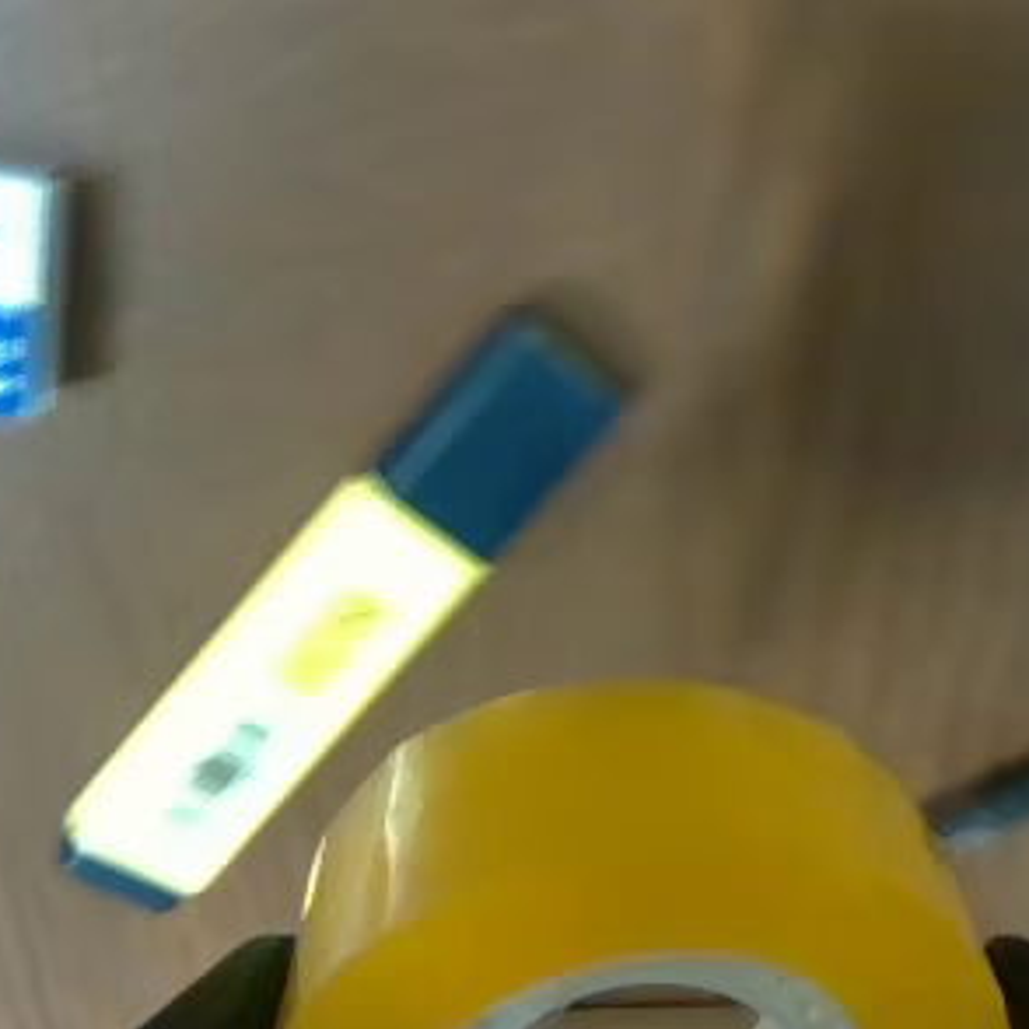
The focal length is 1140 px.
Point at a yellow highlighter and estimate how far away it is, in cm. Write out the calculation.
Pixel: (383, 565)
Edge pixels: (97, 884), (576, 345)
Size in pixels = sqrt((576 - 97)^2 + (884 - 345)^2) = 721 px
True size ≈ 11.5 cm
Depth = focal length * true size / size in pixels = 1140 * 11.5 / 721 = 18.2 cm
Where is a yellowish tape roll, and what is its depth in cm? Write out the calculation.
Pixel: (624, 838)
Edge pixels: (299, 955), (981, 955)
Size in pixels = 981 - 299 = 682 px
True size ≈ 4.5 cm
Depth = focal length * true size / size in pixels = 1140 * 4.5 / 682 = 7.5 cm
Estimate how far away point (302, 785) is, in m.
0.201
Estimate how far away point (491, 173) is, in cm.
16.6
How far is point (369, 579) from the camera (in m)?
0.170
